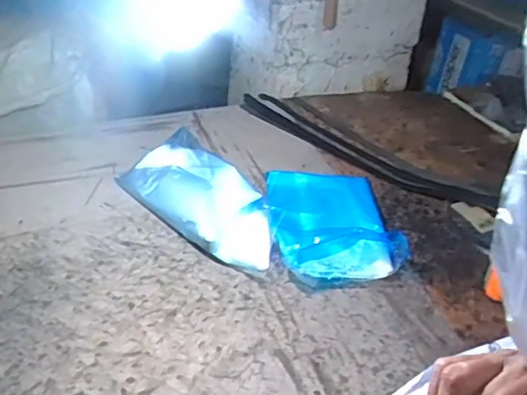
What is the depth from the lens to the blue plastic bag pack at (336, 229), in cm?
110.2
